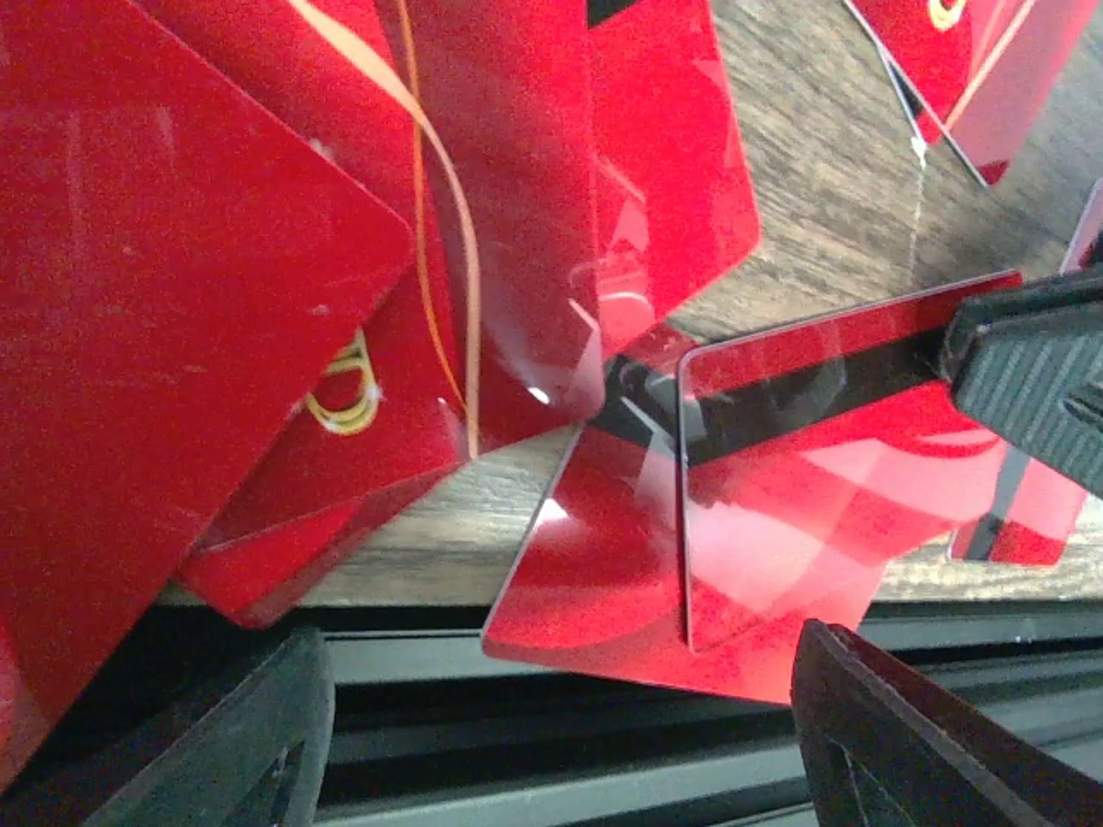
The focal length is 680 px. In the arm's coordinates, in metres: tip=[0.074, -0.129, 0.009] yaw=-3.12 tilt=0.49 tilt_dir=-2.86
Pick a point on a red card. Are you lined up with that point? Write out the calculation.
Red card: pixel (193, 259)
Going straight down, the gripper lands at: (540, 637)
Error right in the image ≈ -0.038 m
Error up in the image ≈ 0.058 m
Image right, in the arm's axes = (cos(yaw), sin(yaw)) = (cos(-3.12), sin(-3.12)) = (-1.000, -0.022)
Image up, in the arm's axes = (-sin(yaw), cos(yaw)) = (0.022, -1.000)
Move = error right · image right + error up · image up = -0.038 · (-1.000, -0.022) + 0.058 · (0.022, -1.000) = (0.039, -0.057) m
Goal = tip + move = (0.074, -0.129) + (0.039, -0.057) = (0.113, -0.186) m
Length of the move = √(0.039² + (-0.057)²) = 0.069 m
Lined up (within 0.02 m)? 0.069 ≥ 0.02, so no
